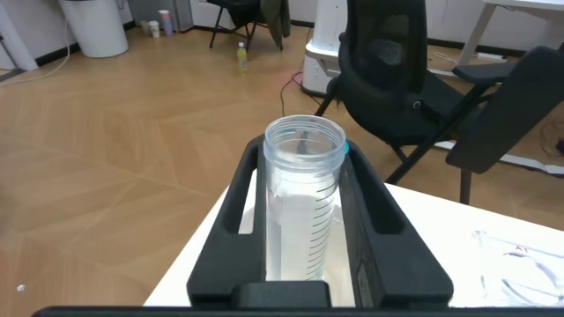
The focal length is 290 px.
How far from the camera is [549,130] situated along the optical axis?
163.4 cm

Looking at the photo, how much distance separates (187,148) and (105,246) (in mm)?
583

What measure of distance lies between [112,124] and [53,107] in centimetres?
44.4

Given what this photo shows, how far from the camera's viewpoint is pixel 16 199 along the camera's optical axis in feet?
3.82

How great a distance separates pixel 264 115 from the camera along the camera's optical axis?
1.67 meters

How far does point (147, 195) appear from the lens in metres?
1.20

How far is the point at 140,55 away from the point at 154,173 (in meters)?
1.45

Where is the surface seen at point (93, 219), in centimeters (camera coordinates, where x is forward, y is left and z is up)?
(109.8, 71.3, -24.1)

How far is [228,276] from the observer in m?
0.07

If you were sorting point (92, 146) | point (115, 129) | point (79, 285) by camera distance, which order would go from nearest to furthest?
point (79, 285)
point (92, 146)
point (115, 129)

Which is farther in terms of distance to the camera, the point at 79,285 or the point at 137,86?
the point at 137,86

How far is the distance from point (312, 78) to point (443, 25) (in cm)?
169.0

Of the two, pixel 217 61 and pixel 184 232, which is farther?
pixel 217 61

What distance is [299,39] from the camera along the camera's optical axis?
2.64 metres

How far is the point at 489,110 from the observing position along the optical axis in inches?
25.54

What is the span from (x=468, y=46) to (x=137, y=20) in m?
2.85

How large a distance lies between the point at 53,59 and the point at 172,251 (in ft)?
6.88

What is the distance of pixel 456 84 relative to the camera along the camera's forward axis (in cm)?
205.4

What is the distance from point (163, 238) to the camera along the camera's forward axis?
3.419 ft

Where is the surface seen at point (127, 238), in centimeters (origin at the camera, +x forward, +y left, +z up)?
(103.9, 55.1, -29.6)

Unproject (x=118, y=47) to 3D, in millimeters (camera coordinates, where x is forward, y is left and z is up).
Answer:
(2269, 1275, 890)

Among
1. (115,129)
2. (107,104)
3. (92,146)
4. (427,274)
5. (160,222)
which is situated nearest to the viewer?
(427,274)
